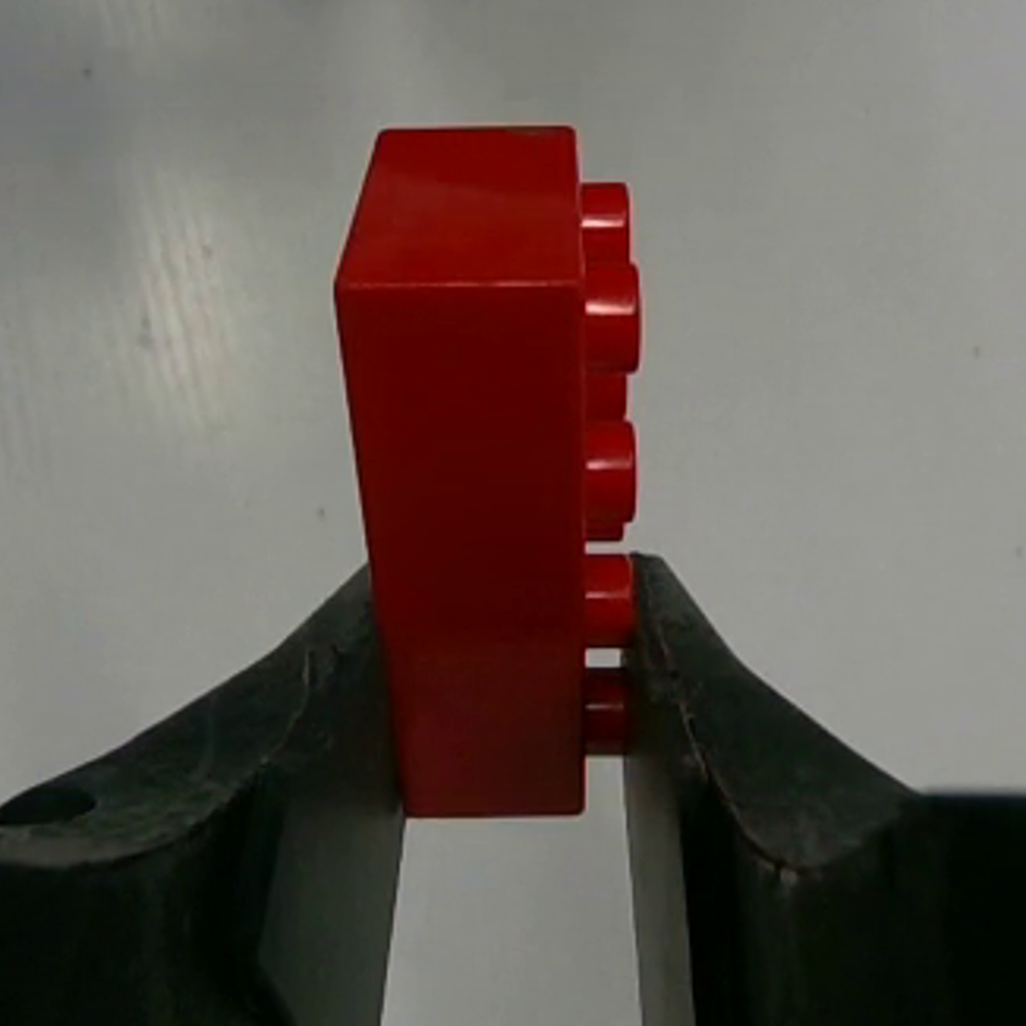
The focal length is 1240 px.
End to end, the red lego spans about 7 cm.
